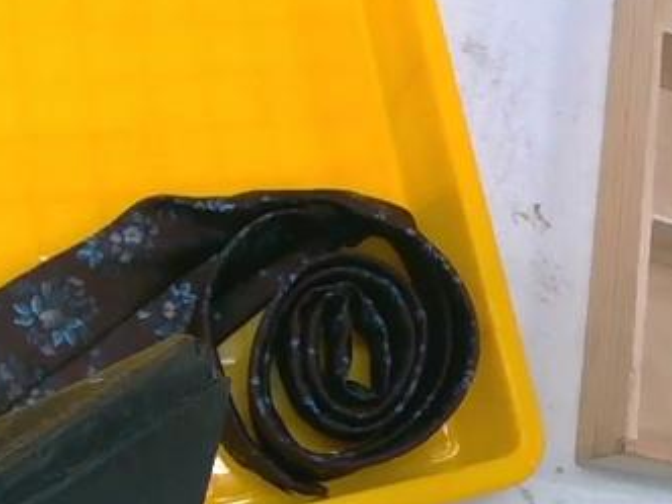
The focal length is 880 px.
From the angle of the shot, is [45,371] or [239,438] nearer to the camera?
[239,438]

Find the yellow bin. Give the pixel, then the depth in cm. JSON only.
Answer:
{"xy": [55, 25], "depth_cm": 42.2}

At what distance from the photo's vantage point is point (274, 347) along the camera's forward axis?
362mm

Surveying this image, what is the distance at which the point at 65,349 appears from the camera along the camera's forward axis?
0.371 m

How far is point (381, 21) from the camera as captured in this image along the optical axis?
43.5 centimetres

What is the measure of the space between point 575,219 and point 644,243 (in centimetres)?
5.8

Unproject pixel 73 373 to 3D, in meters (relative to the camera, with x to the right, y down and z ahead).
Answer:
(-0.101, 0.048, 0.372)

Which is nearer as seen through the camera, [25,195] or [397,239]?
[397,239]

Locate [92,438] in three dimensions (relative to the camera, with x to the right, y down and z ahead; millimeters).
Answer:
(-28, 22, 111)

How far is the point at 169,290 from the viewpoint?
1.267 ft

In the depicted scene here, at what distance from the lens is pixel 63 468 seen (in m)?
0.105

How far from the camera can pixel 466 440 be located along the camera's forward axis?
0.372 metres

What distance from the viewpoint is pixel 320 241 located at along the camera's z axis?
0.387m

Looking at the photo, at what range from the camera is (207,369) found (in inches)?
5.80

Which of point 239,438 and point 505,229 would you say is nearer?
point 239,438

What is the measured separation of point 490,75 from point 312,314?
182 millimetres

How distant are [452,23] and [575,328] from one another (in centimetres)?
17.7

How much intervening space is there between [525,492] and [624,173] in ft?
0.545

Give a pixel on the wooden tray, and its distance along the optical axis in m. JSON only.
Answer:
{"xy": [618, 166], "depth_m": 0.437}
